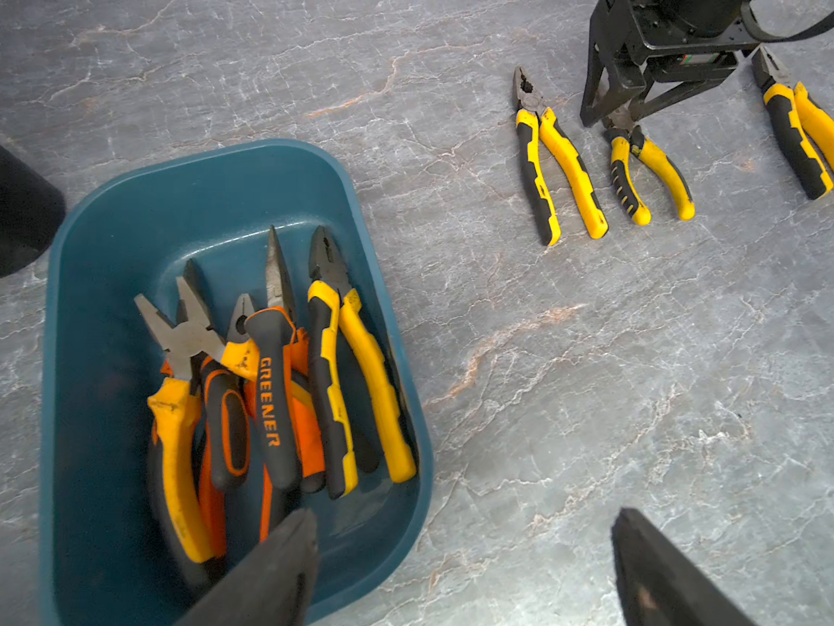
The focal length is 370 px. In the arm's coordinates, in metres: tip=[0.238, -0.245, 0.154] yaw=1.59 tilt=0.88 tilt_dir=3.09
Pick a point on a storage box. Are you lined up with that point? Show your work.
Storage box: pixel (116, 243)
Going straight down, the gripper lands at: (439, 507)
Gap right in the picture ≈ -0.203 m
Gap up in the picture ≈ 0.141 m
Picture right, in the arm's axes = (cos(yaw), sin(yaw)) = (cos(1.59), sin(1.59)) = (-0.019, 1.000)
Picture up, in the arm's axes = (-sin(yaw), cos(yaw)) = (-1.000, -0.019)
Move = gap right × picture right + gap up × picture up = -0.203 × (-0.019, 1.000) + 0.141 × (-1.000, -0.019) = (-0.137, -0.206) m
New position = tip + move = (0.238, -0.245) + (-0.137, -0.206) = (0.101, -0.451) m
Length of the move = √((-0.137)² + (-0.206)²) = 0.247 m
Lined up (within 0.02 m)? 0.247 ≥ 0.02, so no
